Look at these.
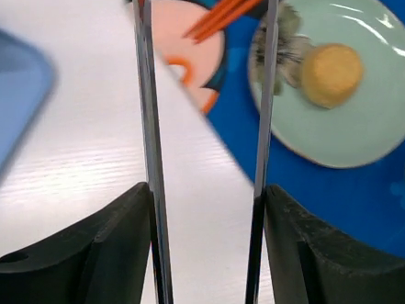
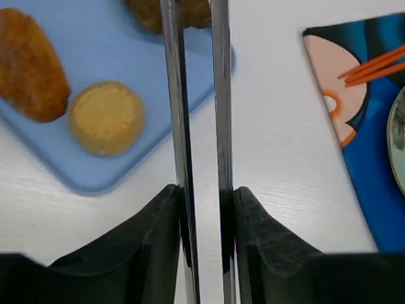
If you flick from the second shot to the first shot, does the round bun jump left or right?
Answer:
right
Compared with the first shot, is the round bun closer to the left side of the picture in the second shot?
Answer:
yes
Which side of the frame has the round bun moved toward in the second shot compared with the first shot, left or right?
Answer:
left
